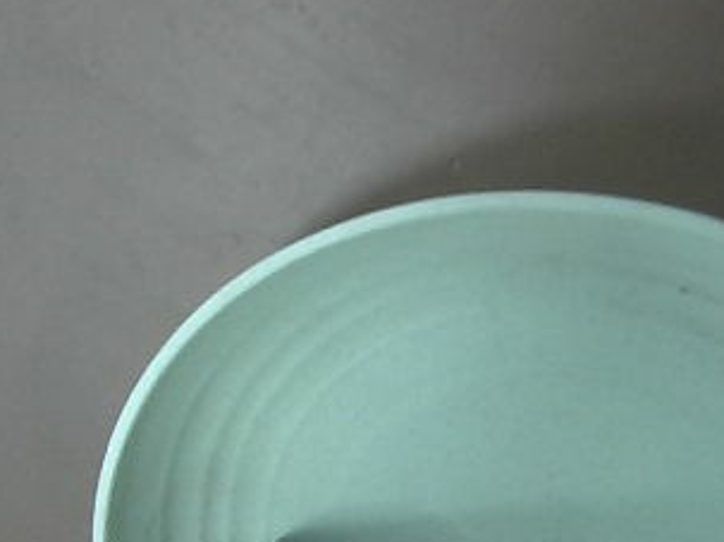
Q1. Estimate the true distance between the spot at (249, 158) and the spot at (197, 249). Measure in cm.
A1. 2.4 centimeters

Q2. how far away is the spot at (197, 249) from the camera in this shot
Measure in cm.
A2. 23.7 centimeters

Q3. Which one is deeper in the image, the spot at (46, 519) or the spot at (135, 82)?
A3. the spot at (46, 519)

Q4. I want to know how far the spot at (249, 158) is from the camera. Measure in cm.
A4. 22.7 centimeters

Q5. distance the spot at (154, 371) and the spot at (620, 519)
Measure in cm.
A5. 10.1 centimeters

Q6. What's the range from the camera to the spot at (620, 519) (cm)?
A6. 22.9 centimeters

